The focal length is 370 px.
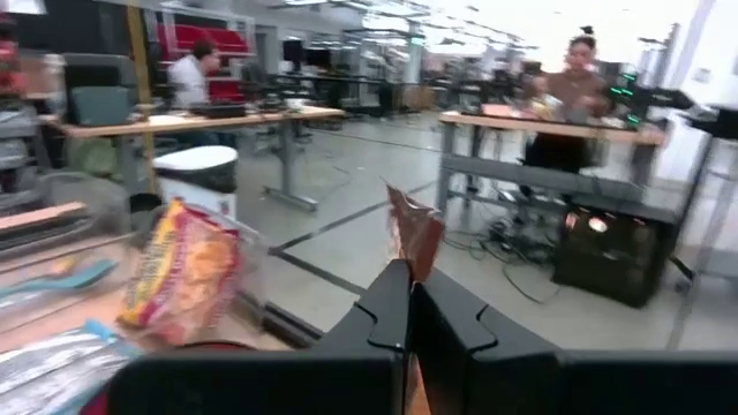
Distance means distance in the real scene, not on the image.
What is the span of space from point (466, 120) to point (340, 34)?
11.793 ft

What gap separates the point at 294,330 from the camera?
353 millimetres

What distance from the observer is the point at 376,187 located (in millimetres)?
3558

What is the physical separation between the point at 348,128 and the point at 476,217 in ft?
9.950

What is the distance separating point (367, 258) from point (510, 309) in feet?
2.770

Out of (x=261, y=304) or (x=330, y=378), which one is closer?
(x=330, y=378)

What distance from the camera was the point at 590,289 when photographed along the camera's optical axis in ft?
6.473

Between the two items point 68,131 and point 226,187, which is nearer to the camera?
point 68,131

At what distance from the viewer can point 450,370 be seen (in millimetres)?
68

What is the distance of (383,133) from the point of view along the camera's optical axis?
17.733 feet

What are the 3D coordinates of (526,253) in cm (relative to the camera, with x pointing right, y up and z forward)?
(97.8, -27.8, 233.1)

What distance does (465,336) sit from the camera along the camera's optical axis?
6.2 centimetres

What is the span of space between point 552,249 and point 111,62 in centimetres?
265.3

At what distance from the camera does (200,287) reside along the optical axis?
1.094 ft

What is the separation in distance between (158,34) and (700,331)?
477.2 centimetres

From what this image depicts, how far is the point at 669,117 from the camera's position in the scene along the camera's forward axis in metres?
2.229

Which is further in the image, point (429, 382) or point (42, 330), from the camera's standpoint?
point (42, 330)

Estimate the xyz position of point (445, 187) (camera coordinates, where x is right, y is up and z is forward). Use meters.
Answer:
(0.529, 0.151, 2.629)

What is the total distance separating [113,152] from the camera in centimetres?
304.8

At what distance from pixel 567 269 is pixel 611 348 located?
51.4 centimetres

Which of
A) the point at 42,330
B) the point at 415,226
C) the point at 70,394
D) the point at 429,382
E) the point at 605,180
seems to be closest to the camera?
the point at 429,382

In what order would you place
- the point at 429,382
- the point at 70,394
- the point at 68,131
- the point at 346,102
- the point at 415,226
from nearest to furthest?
the point at 429,382
the point at 415,226
the point at 70,394
the point at 68,131
the point at 346,102

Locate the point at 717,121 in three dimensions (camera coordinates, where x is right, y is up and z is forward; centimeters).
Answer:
(185.7, 46.6, 196.9)
